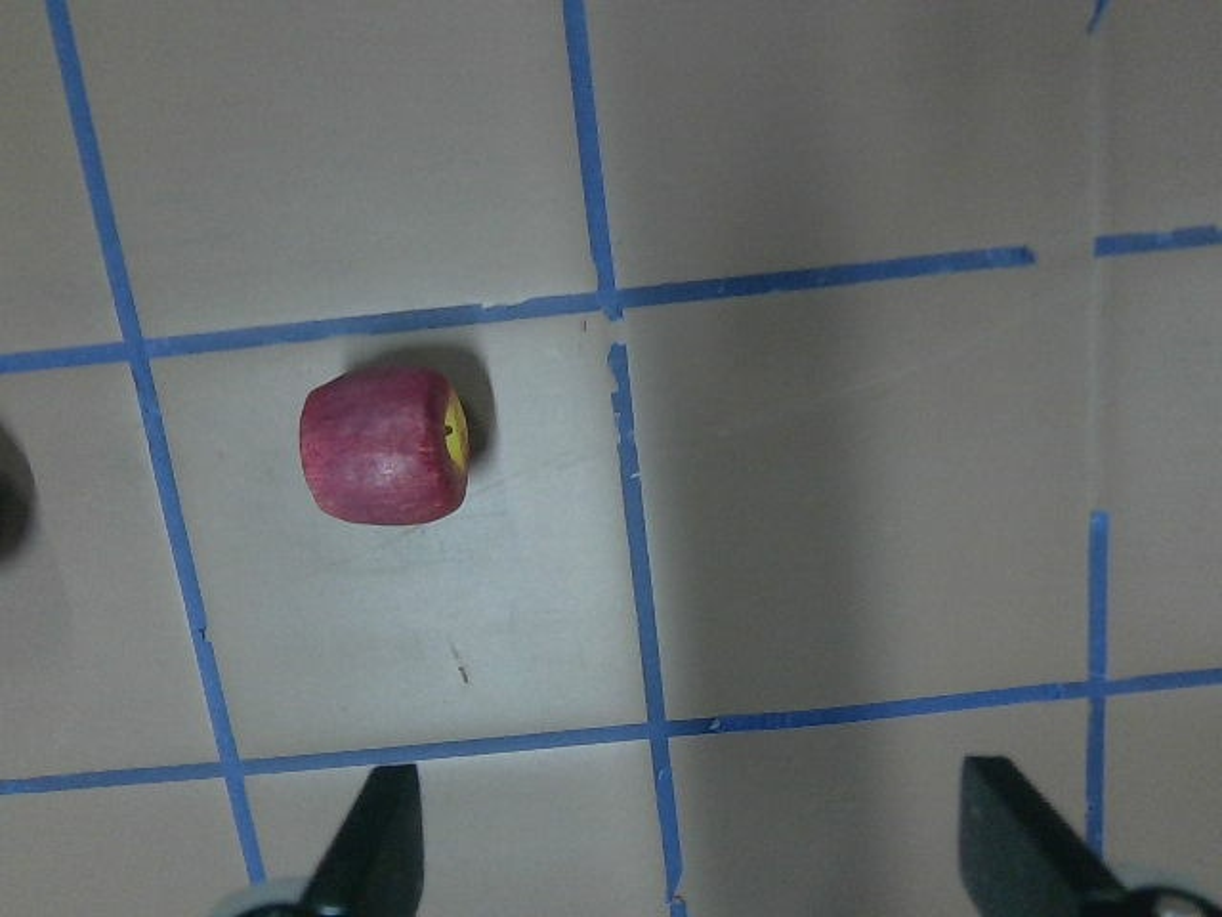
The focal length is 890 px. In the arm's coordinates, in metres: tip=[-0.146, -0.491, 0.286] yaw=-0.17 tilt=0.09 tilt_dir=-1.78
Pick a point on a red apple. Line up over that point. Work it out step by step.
Red apple: pixel (384, 428)
Spot straight below the gripper: (646, 455)
Error right in the picture ≈ -0.114 m
Error up in the picture ≈ 0.027 m
Picture right, in the arm's axes = (cos(yaw), sin(yaw)) = (cos(-0.17), sin(-0.17)) = (0.986, -0.169)
Picture up, in the arm's axes = (-sin(yaw), cos(yaw)) = (0.169, 0.986)
Move = error right * picture right + error up * picture up = -0.114 * (0.986, -0.169) + 0.027 * (0.169, 0.986) = (-0.108, 0.046) m
Goal = tip + move = (-0.146, -0.491) + (-0.108, 0.046) = (-0.254, -0.445) m
Distance to move = sqrt((-0.108)^2 + 0.046^2) = 0.117 m
Lined up already (within 0.02 m)? 0.117 >= 0.02, so no
